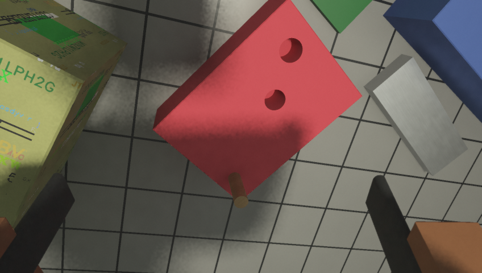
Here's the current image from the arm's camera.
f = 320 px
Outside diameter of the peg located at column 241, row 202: 0.008m
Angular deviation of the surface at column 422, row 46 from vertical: 0°
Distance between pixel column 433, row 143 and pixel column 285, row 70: 0.143m
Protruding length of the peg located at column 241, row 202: 0.026m
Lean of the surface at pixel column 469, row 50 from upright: 90°
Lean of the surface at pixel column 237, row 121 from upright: 90°
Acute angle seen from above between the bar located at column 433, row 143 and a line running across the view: 48°
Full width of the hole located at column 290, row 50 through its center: 0.013m
